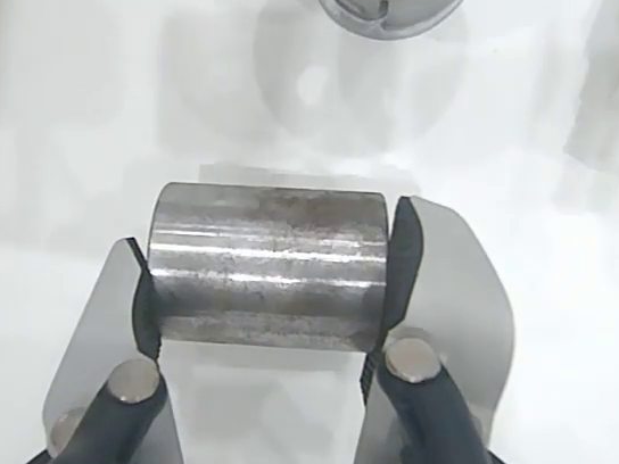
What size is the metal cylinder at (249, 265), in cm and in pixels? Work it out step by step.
Physical size ≈ 4.8 cm
Edges: (148, 260), (385, 272)
Size in the image = √((385 − 148)² + (272 − 260)²) = 237 px
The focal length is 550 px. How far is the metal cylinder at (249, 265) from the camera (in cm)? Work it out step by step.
Distance from the camera = focal length × physical size ÷ size in the image = 550 × 4.8 ÷ 237 = 11.1 cm
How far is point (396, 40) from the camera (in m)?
0.150
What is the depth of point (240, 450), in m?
0.171
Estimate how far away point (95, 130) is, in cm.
16.6
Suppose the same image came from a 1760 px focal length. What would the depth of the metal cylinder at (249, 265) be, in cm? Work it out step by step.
Distance from the camera = focal length × physical size ÷ size in the image = 1760 × 4.8 ÷ 237 = 35.6 cm
